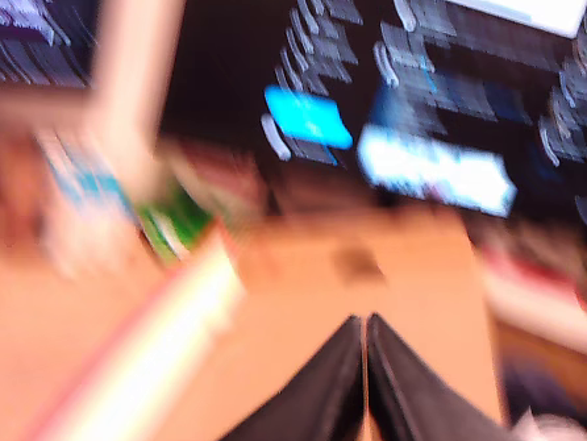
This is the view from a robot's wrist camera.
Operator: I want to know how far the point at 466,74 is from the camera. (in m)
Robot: Somewhere near 0.515 m.
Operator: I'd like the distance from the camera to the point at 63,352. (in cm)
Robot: It's about 43.0 cm away.
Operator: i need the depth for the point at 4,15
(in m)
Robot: About 0.473 m from the camera.
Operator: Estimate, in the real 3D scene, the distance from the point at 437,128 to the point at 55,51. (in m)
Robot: Close to 0.330 m.
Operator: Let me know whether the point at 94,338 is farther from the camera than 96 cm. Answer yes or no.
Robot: No.
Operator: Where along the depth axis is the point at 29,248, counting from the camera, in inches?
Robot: 20.1 in from the camera.
